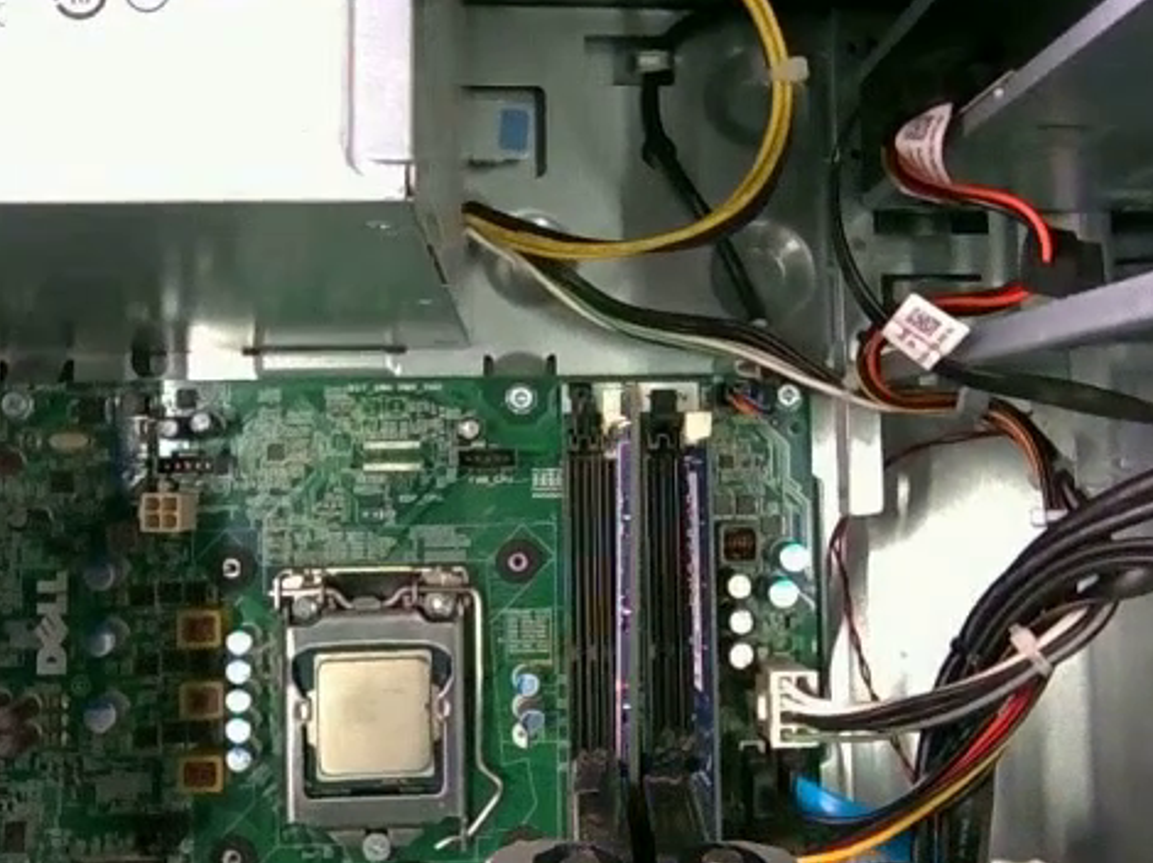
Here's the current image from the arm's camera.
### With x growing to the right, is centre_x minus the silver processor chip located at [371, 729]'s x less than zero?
no

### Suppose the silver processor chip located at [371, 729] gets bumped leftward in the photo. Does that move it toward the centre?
no

